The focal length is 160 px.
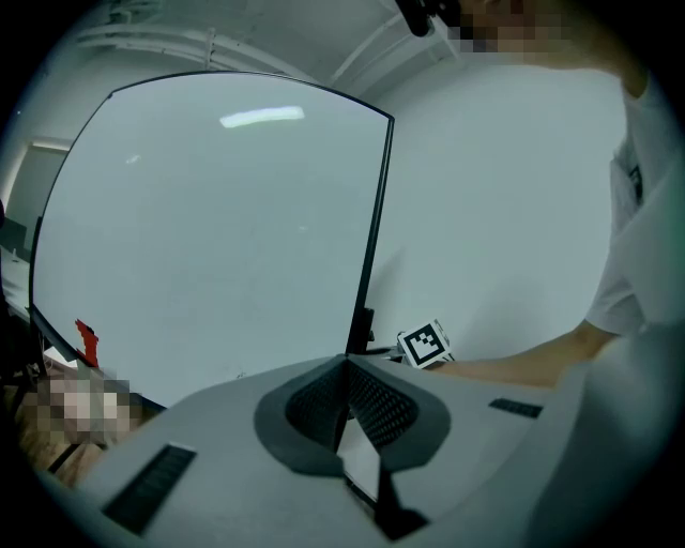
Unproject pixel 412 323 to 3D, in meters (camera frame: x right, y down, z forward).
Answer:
(0.294, 0.215, 0.638)

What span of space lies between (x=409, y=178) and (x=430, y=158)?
16.0 cm

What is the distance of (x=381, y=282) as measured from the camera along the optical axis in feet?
2.660

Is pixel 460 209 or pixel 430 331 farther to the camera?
pixel 460 209

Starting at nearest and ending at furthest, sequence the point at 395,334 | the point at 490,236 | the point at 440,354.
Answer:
the point at 440,354 < the point at 490,236 < the point at 395,334

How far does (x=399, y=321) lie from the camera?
68.7 centimetres

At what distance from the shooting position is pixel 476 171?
1.690 ft

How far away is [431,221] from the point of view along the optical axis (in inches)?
26.04

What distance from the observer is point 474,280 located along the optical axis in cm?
49.0

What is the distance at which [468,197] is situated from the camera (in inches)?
21.37

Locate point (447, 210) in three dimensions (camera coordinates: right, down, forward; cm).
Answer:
(45.7, -27.6, 60.8)

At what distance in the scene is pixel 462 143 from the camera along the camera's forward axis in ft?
1.849

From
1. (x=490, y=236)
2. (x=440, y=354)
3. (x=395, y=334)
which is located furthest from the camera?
(x=395, y=334)

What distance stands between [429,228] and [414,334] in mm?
590

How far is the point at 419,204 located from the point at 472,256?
1.205 ft

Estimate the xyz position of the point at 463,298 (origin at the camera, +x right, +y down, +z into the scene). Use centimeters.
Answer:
(44.1, 9.1, 50.8)

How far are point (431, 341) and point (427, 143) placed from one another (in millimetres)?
1054

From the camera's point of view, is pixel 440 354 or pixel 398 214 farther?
pixel 398 214

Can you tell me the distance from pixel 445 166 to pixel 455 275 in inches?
21.69

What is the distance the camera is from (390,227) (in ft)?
2.739

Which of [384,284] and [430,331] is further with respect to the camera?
[384,284]

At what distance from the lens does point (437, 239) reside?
630 mm

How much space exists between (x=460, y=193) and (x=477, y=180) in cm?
9.7
